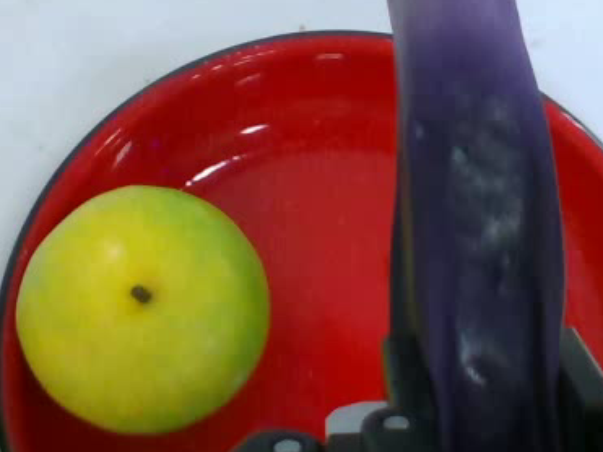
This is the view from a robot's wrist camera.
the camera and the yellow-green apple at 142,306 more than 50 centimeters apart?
no
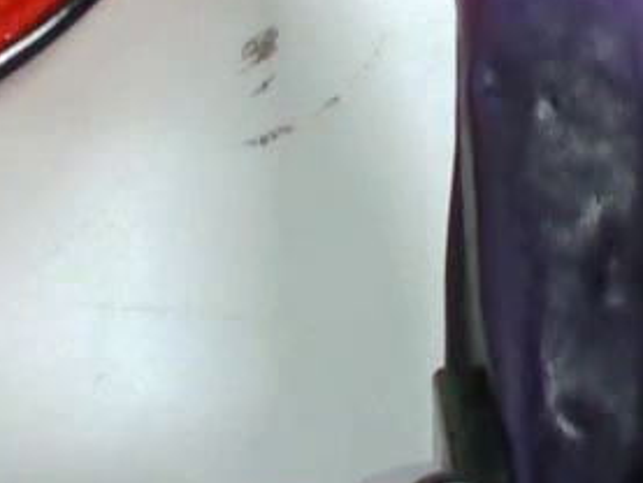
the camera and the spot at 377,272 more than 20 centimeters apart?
yes
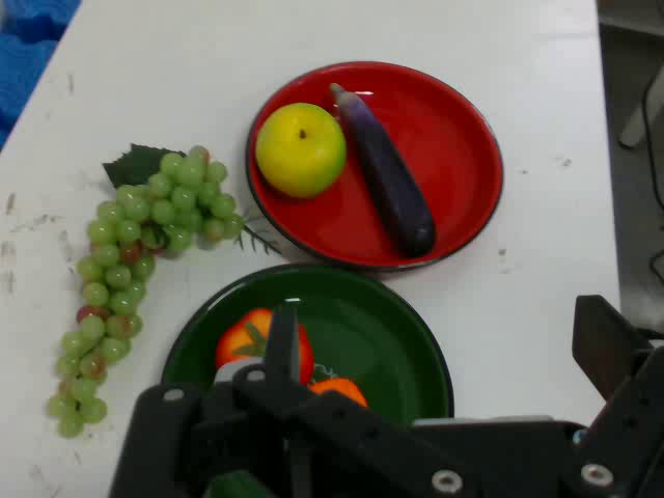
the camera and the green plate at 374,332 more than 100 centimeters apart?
no
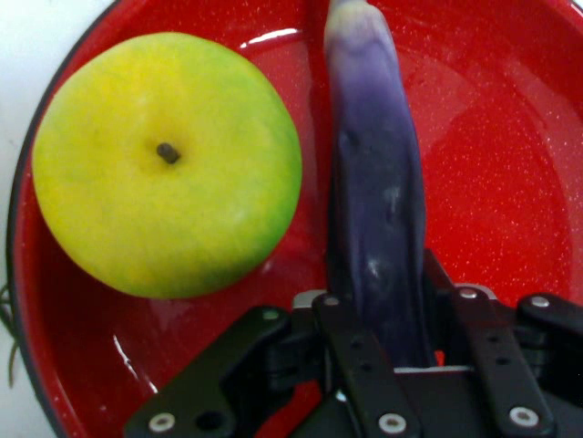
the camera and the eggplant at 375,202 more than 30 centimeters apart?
no
